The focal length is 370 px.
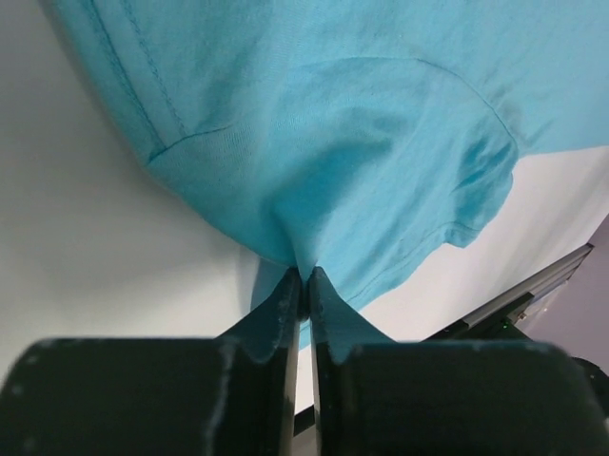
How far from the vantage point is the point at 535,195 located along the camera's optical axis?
1.069 ft

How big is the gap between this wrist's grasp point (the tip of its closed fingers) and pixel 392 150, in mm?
68

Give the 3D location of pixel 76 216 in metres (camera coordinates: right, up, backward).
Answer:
(-0.066, 0.004, -0.105)

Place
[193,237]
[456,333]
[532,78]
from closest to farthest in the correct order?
[193,237]
[532,78]
[456,333]

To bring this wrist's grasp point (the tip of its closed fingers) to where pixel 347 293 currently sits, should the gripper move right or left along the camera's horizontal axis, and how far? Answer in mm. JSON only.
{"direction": "right", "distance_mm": 25}

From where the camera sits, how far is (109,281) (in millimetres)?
124

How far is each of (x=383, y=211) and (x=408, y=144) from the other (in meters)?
0.036

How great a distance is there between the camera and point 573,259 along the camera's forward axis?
0.607 meters

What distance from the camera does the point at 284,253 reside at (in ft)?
0.520

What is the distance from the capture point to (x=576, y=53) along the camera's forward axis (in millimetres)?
228

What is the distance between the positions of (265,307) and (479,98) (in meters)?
0.164

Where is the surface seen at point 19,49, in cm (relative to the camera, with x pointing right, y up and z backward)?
(-6.2, 3.9, -7.9)

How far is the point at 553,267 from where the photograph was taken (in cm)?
56.9

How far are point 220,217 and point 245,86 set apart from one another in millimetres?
46

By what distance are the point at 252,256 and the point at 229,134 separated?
0.059m

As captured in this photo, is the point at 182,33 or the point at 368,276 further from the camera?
the point at 368,276

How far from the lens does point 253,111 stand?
0.115m

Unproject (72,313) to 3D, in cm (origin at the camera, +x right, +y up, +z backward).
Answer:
(-7.8, -2.8, -12.2)

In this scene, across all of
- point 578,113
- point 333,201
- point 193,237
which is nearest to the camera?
point 193,237

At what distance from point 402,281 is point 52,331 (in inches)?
7.40

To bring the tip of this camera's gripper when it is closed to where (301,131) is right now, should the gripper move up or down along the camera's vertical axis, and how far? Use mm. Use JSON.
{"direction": "up", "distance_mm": 54}

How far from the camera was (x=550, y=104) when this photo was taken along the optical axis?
245 millimetres

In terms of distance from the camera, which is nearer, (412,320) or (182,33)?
(182,33)

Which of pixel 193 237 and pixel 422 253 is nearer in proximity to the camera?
pixel 193 237

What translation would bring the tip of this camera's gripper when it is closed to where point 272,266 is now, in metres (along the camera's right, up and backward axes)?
(-0.014, 0.002, -0.018)

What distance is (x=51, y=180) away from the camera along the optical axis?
9.6cm

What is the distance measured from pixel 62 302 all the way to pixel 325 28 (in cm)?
12.1
